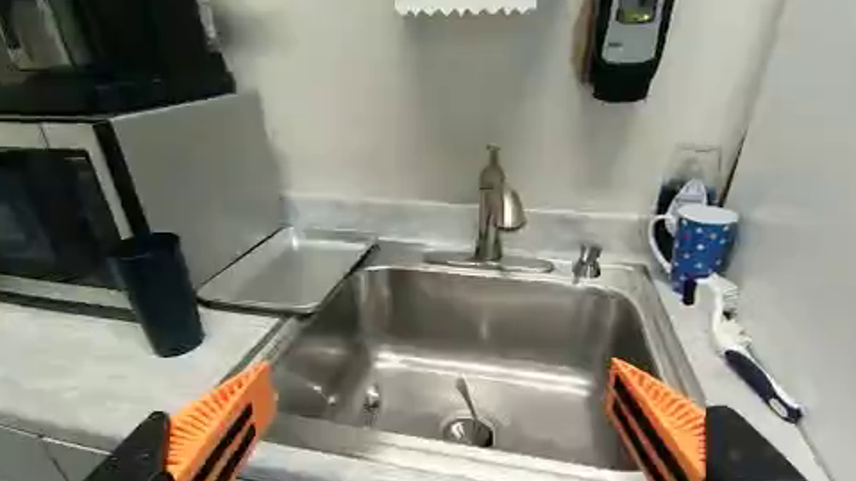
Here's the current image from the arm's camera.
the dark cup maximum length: 17.9 cm
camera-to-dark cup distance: 55.1 cm
